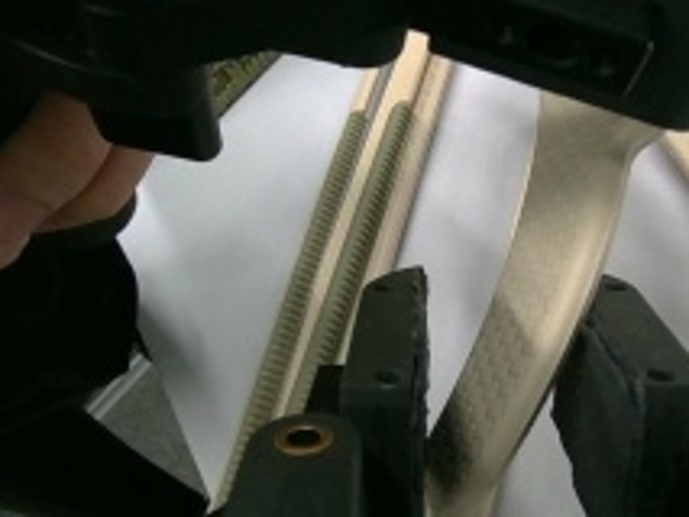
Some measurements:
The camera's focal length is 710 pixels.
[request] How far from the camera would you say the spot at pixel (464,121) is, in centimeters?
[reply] 21.0
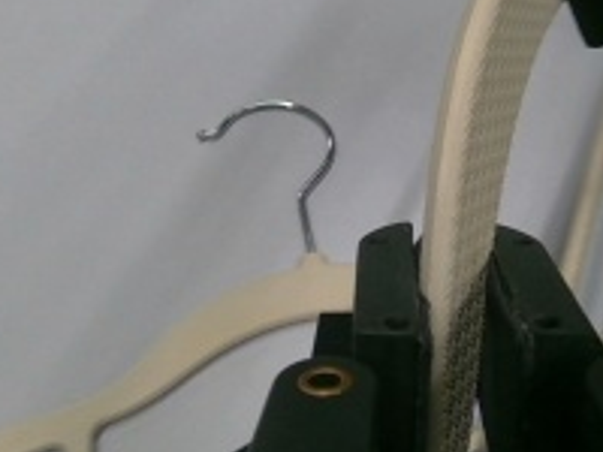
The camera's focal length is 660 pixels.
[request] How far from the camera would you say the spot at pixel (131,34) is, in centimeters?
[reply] 29.9
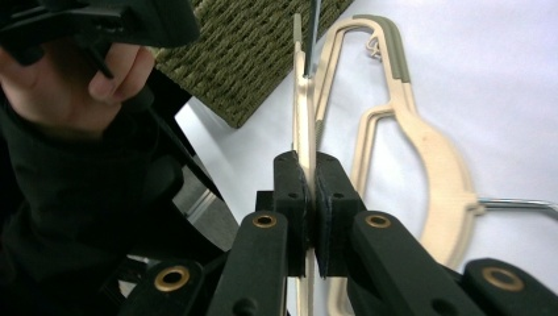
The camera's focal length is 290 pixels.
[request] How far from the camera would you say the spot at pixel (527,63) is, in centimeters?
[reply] 17.9
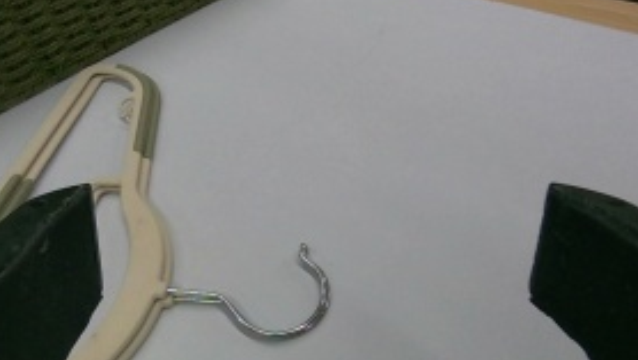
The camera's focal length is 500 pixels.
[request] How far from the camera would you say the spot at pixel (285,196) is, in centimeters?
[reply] 29.3
